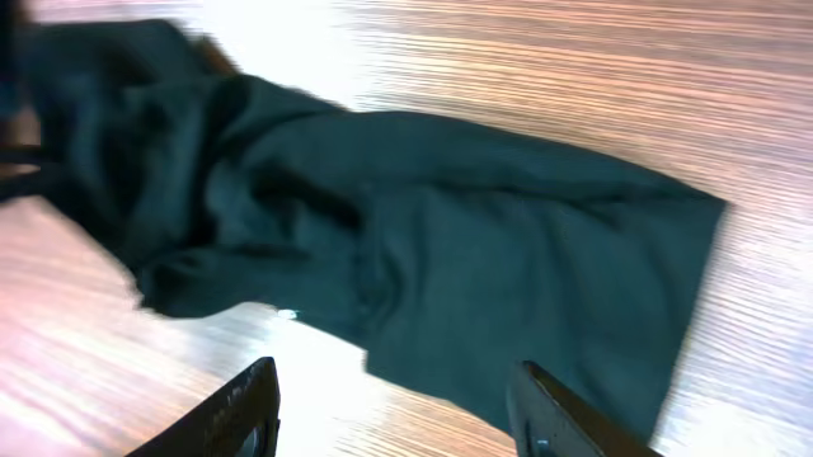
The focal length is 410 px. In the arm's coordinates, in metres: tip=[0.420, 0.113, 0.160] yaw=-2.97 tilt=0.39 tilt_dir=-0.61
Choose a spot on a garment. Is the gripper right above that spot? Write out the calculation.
Garment: at (473, 245)
Going straight down, the gripper lands at: (477, 248)
Gap right in the image ~ -0.003 m
Gap up in the image ~ 0.001 m
Image right, in the arm's axes = (cos(yaw), sin(yaw)) = (cos(-2.97), sin(-2.97)) = (-0.985, -0.171)
Image up, in the arm's axes = (-sin(yaw), cos(yaw)) = (0.171, -0.985)
Move = gap right * image right + gap up * image up = -0.003 * (-0.985, -0.171) + 0.001 * (0.171, -0.985) = (0.003, 0.000) m
Target = tip + move = (0.420, 0.113) + (0.003, 0.000) = (0.423, 0.113) m
Distance to move = sqrt(0.003**2 + 0.000**2) = 0.003 m
Lined up (within 0.02 m)? 0.003 < 0.02, so yes
